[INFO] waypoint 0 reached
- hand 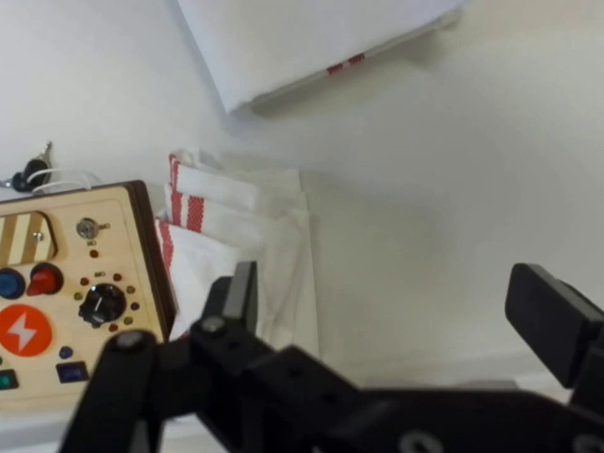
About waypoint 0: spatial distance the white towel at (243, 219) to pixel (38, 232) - 5.6 inches
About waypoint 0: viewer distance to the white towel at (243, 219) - 10.2 inches
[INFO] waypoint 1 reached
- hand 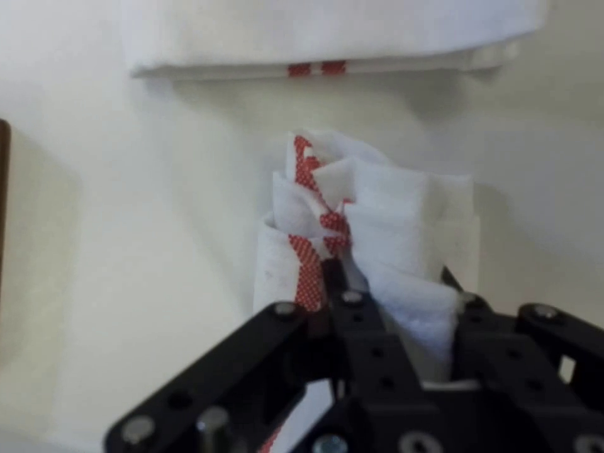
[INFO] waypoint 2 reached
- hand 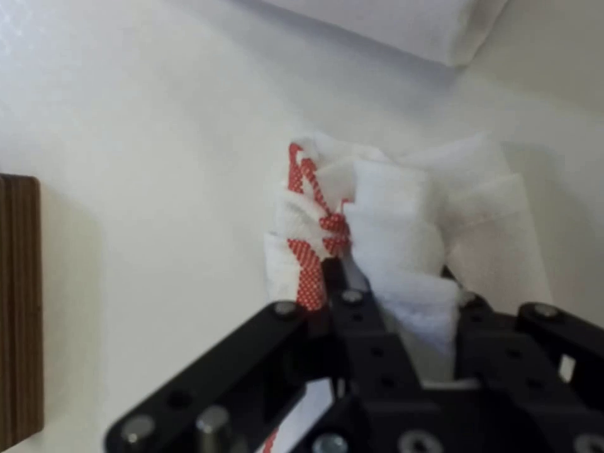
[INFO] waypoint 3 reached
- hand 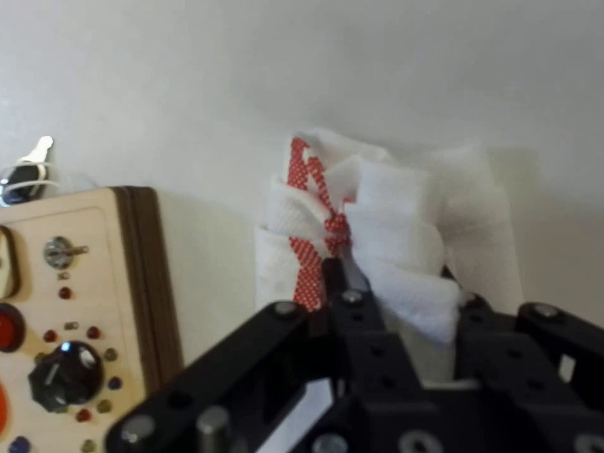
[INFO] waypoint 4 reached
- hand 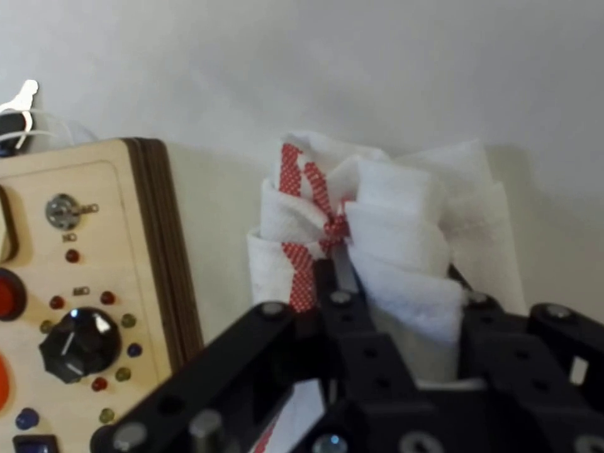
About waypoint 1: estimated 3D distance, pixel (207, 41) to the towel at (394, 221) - 4.3 inches
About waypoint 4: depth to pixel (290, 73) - 7.1 inches
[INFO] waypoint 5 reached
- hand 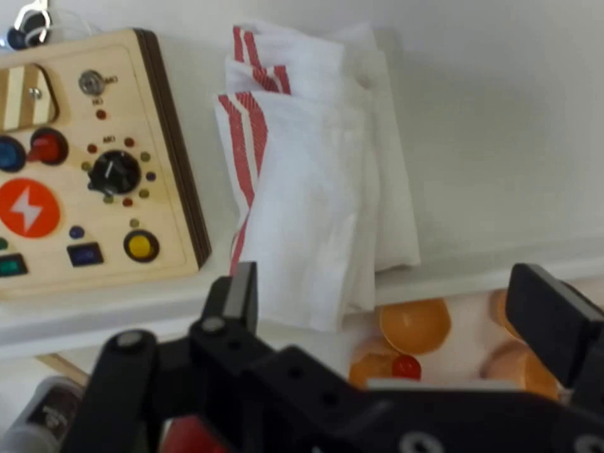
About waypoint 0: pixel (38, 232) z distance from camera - 11.6 inches
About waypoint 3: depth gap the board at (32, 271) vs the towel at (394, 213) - 2.4 inches
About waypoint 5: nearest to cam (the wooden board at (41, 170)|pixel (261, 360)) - Pixel (261, 360)
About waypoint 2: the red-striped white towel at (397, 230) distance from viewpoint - 5.4 inches
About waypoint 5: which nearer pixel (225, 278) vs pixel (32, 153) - Pixel (225, 278)
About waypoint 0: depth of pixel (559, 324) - 5.3 inches
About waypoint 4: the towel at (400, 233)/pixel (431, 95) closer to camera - The towel at (400, 233)
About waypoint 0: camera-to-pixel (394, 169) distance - 12.1 inches
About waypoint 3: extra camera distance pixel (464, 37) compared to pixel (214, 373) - 2.9 inches
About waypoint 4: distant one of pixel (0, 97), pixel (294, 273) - Pixel (0, 97)
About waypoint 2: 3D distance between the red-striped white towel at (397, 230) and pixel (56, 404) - 9.1 inches
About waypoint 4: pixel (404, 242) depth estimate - 5.3 inches
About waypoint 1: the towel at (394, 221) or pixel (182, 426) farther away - The towel at (394, 221)
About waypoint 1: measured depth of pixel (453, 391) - 3.8 inches
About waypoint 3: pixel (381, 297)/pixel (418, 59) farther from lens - Pixel (418, 59)
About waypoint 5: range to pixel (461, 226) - 11.7 inches
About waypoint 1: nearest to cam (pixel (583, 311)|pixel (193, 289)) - Pixel (583, 311)
